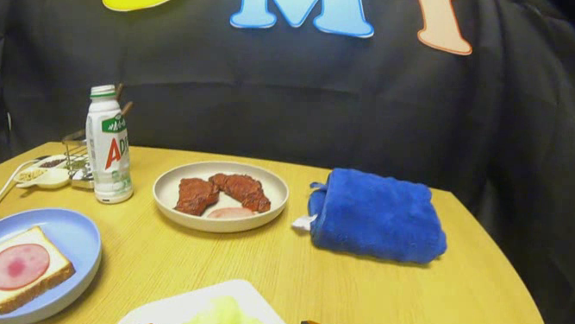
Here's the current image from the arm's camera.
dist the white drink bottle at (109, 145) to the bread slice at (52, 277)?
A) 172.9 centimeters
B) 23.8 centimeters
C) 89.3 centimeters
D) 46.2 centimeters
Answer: B
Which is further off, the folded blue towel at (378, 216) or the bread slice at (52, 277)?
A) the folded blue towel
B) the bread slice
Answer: A
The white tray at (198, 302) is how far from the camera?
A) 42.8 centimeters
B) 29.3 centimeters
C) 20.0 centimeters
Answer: C
